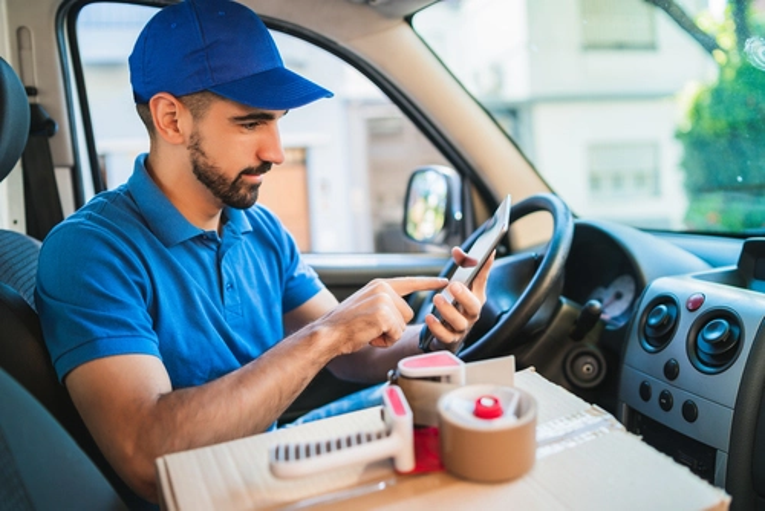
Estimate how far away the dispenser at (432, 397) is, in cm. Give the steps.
Opposite edges: (270, 448), (535, 453)
Real span: about 24.9 cm
Span in pixels = sqrt((535 - 270)^2 + (453 - 448)^2) = 265 px
Focal length: about 740 px
Distance = focal length * real span / span in pixels = 740 * 24.9 / 265 = 69.5 cm
